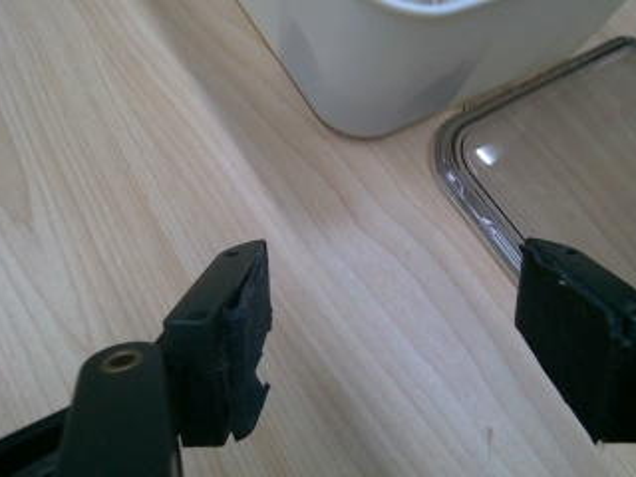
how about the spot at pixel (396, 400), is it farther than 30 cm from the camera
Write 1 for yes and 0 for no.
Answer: 0
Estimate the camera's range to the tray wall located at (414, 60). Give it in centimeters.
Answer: About 14.9 cm.
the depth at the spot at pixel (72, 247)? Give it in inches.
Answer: Roughly 6.4 in from the viewpoint.
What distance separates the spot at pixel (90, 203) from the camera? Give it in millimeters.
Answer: Its depth is about 169 mm.
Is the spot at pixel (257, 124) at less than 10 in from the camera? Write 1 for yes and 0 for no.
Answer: 1
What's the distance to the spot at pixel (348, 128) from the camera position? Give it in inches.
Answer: 7.4 in, roughly.
